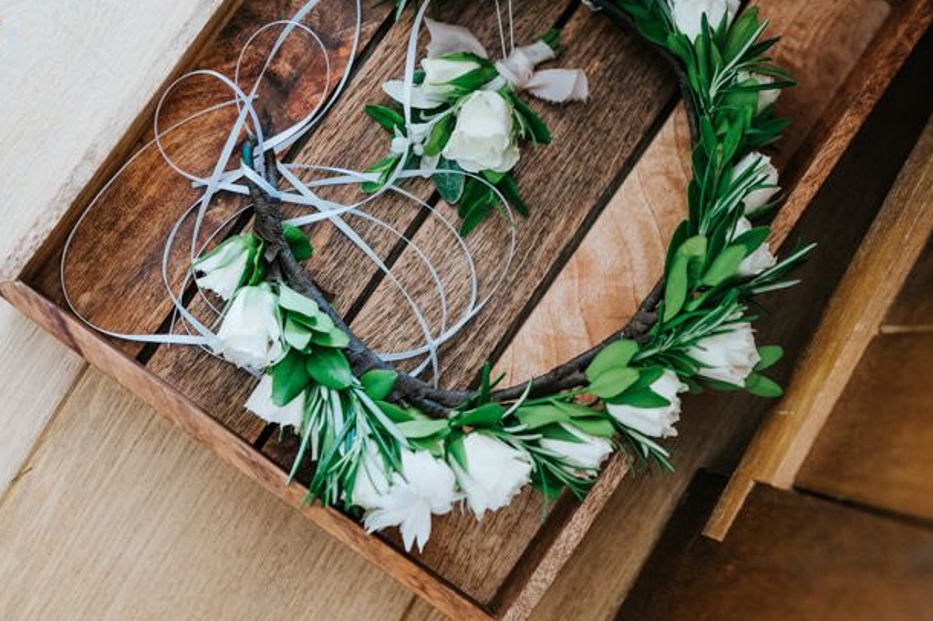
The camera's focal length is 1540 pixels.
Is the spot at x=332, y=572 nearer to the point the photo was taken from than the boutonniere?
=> nope
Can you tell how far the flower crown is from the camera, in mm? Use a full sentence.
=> In this image, the depth of the flower crown is roughly 614 mm.
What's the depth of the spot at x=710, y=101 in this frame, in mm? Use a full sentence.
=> Measured from the camera, the spot at x=710, y=101 is 602 mm away.
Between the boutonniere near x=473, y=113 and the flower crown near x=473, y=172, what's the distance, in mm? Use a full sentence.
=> The distance separating the boutonniere near x=473, y=113 and the flower crown near x=473, y=172 is roughly 29 mm.
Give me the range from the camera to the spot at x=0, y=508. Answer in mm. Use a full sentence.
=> The z-distance from the camera to the spot at x=0, y=508 is 689 mm.
